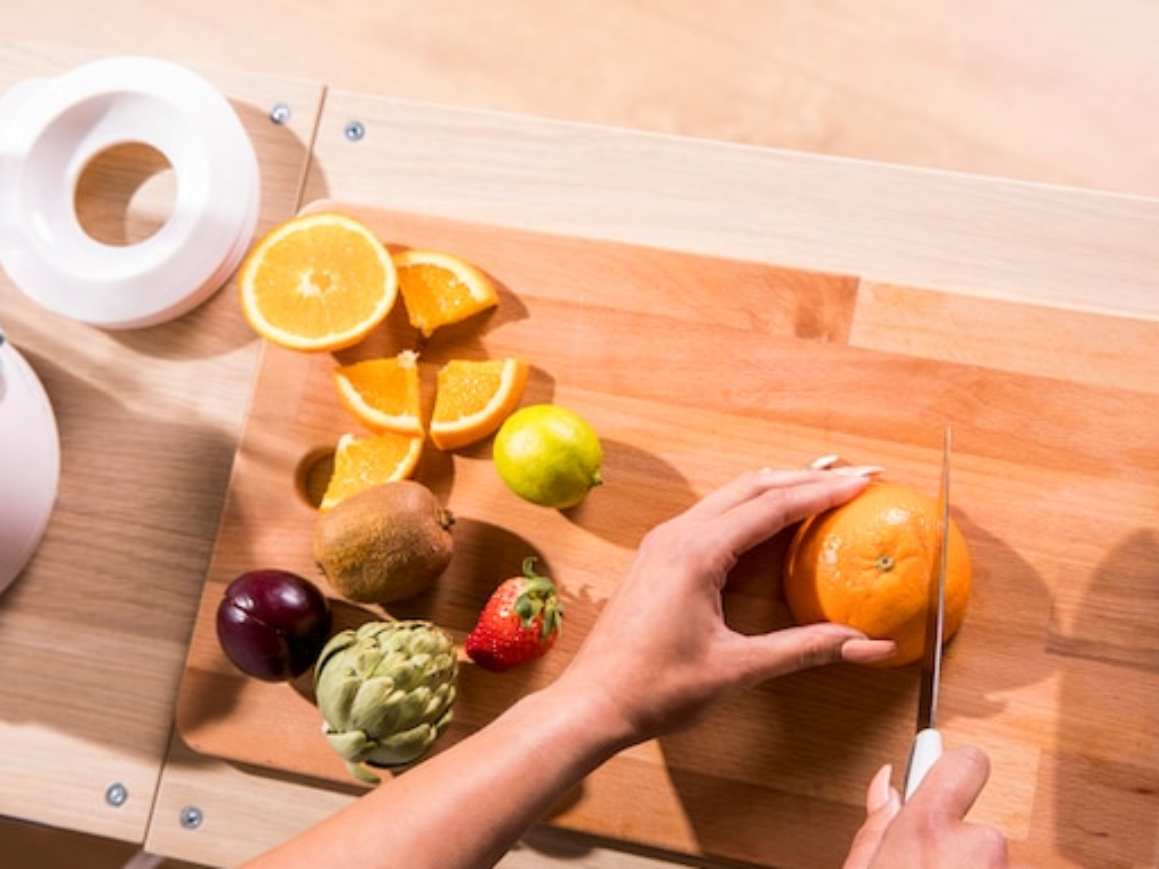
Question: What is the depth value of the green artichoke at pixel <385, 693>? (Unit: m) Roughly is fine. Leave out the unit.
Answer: 0.86

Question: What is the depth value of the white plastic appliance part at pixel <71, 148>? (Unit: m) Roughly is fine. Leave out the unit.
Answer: 0.97

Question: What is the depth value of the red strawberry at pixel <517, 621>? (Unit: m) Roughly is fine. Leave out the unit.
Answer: 0.89

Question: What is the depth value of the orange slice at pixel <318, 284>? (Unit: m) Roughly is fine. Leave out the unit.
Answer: 0.93

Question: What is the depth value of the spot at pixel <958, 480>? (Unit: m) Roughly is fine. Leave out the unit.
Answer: 0.90

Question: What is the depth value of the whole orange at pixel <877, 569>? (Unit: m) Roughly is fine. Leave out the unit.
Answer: 0.85

